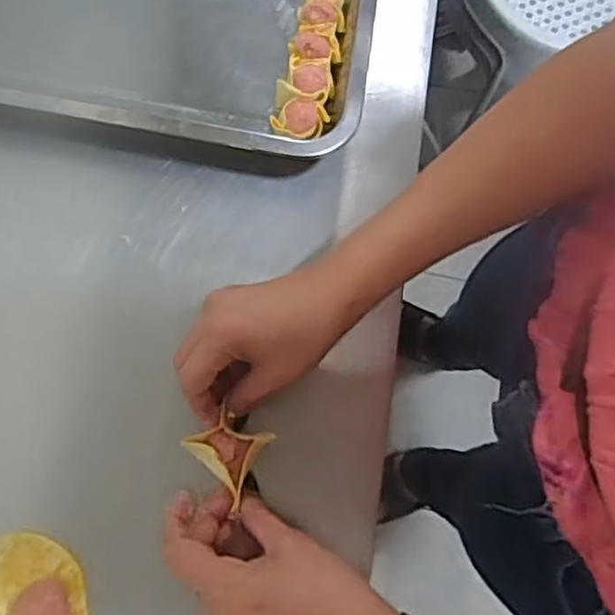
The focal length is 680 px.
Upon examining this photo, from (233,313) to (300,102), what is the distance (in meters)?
0.168

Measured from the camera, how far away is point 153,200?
492mm

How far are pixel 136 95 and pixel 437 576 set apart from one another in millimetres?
1010

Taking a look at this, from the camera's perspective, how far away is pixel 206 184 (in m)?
0.495

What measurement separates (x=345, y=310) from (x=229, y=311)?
0.219ft

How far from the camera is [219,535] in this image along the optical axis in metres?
0.429

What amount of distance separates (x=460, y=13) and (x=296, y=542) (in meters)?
0.805

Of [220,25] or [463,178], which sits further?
[220,25]

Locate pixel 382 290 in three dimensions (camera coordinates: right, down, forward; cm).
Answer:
(4.1, -1.3, 40.7)

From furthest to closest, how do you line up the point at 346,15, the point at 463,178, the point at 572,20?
the point at 572,20 → the point at 346,15 → the point at 463,178

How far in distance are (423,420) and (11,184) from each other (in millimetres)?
902

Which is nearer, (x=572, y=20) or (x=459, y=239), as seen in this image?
(x=459, y=239)

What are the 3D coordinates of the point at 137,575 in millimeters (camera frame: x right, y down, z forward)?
(-108, 161, 450)

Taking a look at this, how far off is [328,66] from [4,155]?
25.5cm

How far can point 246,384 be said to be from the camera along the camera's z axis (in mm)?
430

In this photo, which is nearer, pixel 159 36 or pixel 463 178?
pixel 463 178

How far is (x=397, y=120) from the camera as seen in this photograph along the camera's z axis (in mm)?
517

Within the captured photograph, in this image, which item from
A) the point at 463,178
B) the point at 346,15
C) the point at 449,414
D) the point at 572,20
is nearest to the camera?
the point at 463,178

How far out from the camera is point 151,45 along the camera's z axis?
1.691ft

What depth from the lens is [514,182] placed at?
14.79 inches

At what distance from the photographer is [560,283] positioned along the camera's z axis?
41.4cm

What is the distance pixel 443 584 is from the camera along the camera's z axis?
1.255 m

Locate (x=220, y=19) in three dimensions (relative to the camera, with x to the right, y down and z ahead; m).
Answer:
(-0.069, -0.235, 0.517)
